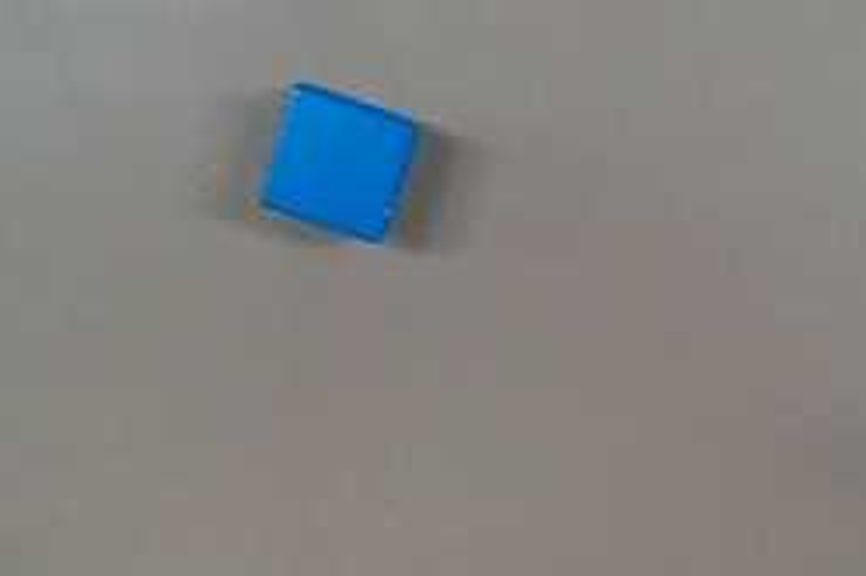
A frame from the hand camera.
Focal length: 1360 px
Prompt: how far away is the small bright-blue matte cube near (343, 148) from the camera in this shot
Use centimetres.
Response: Somewhere near 51.8cm.

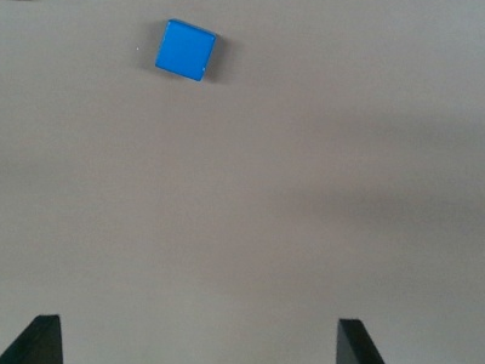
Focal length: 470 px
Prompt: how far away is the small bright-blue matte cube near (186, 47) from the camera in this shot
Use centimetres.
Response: Somewhere near 47.4cm.

